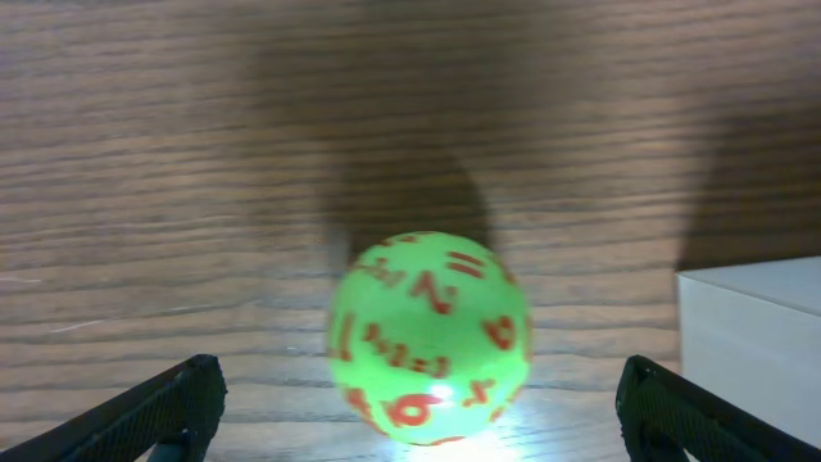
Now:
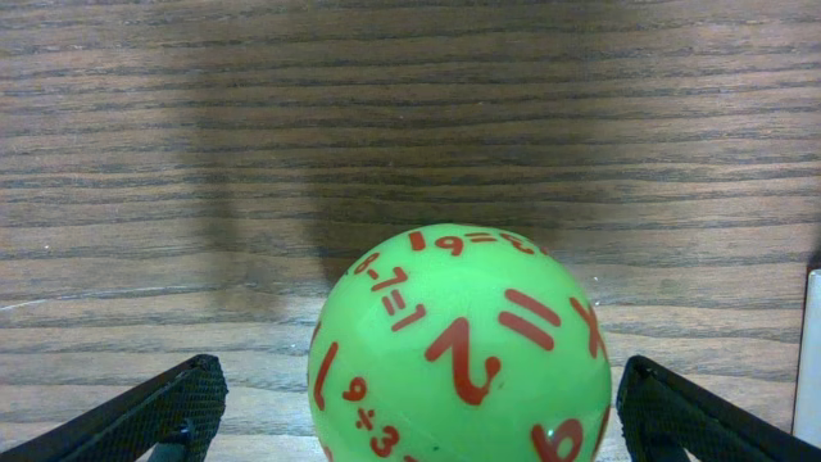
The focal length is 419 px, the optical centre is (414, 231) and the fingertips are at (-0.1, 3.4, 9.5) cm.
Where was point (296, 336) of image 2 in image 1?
[296, 341]
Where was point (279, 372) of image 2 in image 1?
[282, 371]
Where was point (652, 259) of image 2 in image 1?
[560, 270]
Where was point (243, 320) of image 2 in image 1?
[253, 330]
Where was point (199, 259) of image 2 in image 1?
[218, 285]
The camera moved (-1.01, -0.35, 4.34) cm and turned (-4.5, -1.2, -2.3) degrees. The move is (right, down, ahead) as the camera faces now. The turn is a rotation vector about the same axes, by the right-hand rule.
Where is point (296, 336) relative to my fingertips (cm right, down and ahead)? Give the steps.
Match in image 1: (296, 341)
Lens distortion: small
With the camera's turn undone = (296, 341) rotated by (4.5, 1.2, 2.3) degrees = (304, 301)
Shift in y = 301 - 336 = -35 px
Pixels from centre = 301 - 231 = 70 px
Depth = (focal length * move down - pixels from centre * move ahead) / shift = (419 * (-0.35) - 70 * 4.34) / (-35) = (-146.65 - 303.8) / (-35) = -450.45 / (-35) = 12.9 cm
Right of the camera = (x - centre x) * depth / focal length = (296 - 414) * 12.9 / 419 = -3.6 cm
Down from the camera = (y - centre y) * depth / focal length = (336 - 231) * 12.9 / 419 = 3.2 cm
Offset = (right, down, depth) - fingertips = (-3.6, 3.2, 12.9) - (-0.1, 3.4, 9.5) = (-3.5, -0.2, 3.4) cm
Between the fingers? no
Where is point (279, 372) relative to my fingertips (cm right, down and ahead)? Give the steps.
Match in image 1: (282, 371)
Lens distortion: small
With the camera's turn undone = (282, 371) rotated by (4.5, 1.2, 2.3) degrees = (290, 329)
Shift in y = 329 - 372 = -43 px
Pixels from centre = 329 - 231 = 98 px
Depth = (focal length * move down - pixels from centre * move ahead) / shift = (419 * (-0.35) - 98 * 4.34) / (-43) = (-146.65 - 425.32) / (-43) = -571.97 / (-43) = 13.3 cm
Right of the camera = (x - centre x) * depth / focal length = (279 - 414) * 13.3 / 419 = -4.3 cm
Down from the camera = (y - centre y) * depth / focal length = (372 - 231) * 13.3 / 419 = 4.5 cm
Offset = (right, down, depth) - fingertips = (-4.3, 4.5, 13.3) - (-0.1, 3.4, 9.5) = (-4.2, 1.1, 3.8) cm
Between the fingers? no
